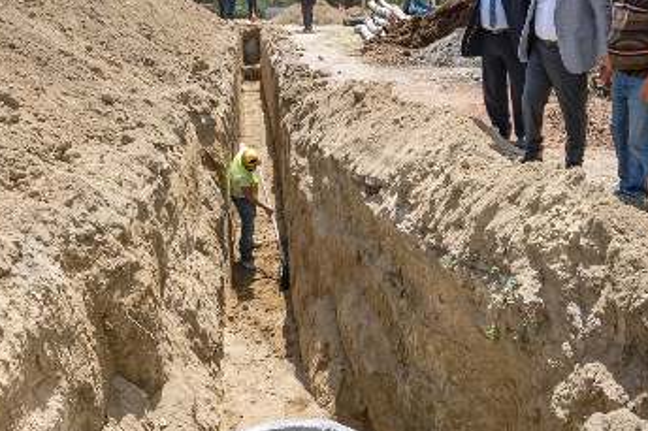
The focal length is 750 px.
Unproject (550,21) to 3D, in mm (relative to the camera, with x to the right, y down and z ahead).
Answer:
(1451, -1236, 4602)

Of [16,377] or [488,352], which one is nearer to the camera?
[16,377]

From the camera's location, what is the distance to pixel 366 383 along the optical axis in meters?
5.83

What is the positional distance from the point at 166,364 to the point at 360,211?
183cm

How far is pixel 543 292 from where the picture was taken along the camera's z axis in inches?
151

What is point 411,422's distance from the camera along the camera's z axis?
5235mm

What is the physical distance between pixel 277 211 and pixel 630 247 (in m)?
6.81

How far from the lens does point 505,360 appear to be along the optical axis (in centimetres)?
409

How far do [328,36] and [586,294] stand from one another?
14.7 meters

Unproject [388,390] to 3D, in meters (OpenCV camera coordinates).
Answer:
(0.47, 1.23, 5.53)

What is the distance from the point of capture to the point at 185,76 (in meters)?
9.46

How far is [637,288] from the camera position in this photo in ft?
11.0

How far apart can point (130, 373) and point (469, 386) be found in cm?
207

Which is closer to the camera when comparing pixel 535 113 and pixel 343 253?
pixel 535 113

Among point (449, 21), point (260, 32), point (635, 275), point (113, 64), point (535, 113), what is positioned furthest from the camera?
point (260, 32)

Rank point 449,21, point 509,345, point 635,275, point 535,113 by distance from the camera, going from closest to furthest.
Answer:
point 635,275, point 509,345, point 535,113, point 449,21

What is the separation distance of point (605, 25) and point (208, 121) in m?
5.28

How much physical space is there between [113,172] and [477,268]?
2.66m

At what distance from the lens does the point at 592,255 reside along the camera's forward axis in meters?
3.69

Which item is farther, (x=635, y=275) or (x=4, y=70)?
(x=4, y=70)

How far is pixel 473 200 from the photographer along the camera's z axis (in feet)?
15.0

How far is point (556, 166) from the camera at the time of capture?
463 cm

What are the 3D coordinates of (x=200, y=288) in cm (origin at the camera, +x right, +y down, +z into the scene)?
(-104, 60, 652)
